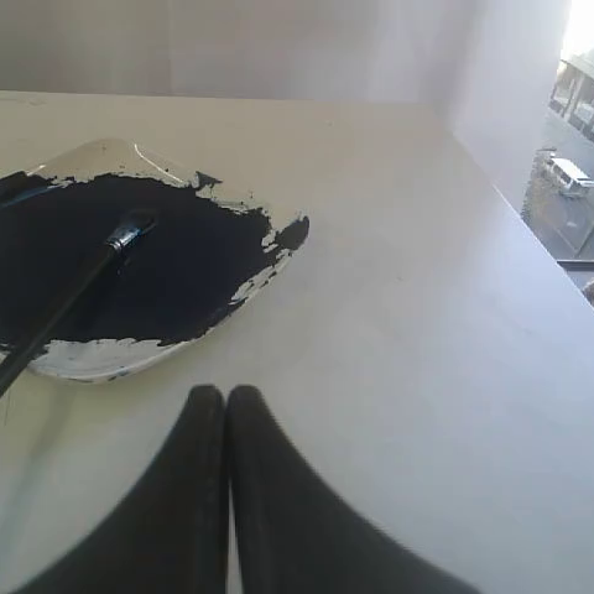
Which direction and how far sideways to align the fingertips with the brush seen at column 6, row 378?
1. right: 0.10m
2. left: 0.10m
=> 2.
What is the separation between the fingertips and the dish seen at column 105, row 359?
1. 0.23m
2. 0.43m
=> 1.
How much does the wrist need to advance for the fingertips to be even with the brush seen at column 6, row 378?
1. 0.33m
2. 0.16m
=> 2.
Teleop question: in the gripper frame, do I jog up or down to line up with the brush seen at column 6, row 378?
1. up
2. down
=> 2.
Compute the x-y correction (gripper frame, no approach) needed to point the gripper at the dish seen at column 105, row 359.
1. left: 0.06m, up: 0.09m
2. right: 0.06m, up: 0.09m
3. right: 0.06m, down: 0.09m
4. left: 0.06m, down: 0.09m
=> 4.
